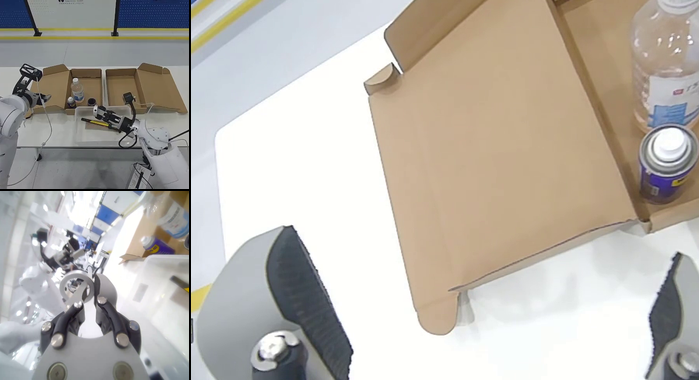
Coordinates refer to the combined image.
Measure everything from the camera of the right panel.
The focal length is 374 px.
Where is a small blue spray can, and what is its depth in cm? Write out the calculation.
Position in the image: (668, 165)
Opposite edges: (639, 164), (696, 164)
Size in pixels = 696 − 639 = 57 px
Actual size ≈ 4.2 cm
Distance from the camera = focal length × actual size / size in pixels = 374 × 4.2 / 57 = 27.6 cm
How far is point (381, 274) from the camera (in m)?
0.474
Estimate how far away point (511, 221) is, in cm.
38.7
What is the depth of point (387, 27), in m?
0.444
